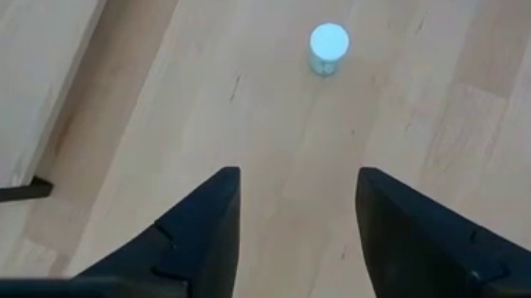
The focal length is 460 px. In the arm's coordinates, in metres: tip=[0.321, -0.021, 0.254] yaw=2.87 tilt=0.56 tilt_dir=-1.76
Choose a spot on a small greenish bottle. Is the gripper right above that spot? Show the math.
Small greenish bottle: pixel (326, 50)
Where the gripper would land: (286, 208)
Gap right in the picture ≈ 0.028 m
Gap up in the picture ≈ 0.107 m
Picture right, in the arm's axes = (cos(yaw), sin(yaw)) = (cos(2.87), sin(2.87)) = (-0.963, 0.268)
Picture up, in the arm's axes = (-sin(yaw), cos(yaw)) = (-0.268, -0.963)
Move = gap right · picture right + gap up · picture up = 0.028 · (-0.963, 0.268) + 0.107 · (-0.268, -0.963) = (-0.056, -0.096) m
Target = tip + move = (0.321, -0.021) + (-0.056, -0.096) = (0.265, -0.117) m
Distance to move = √((-0.056)² + (-0.096)²) = 0.111 m
Lined up (within 0.02 m)? 0.111 ≥ 0.02, so no
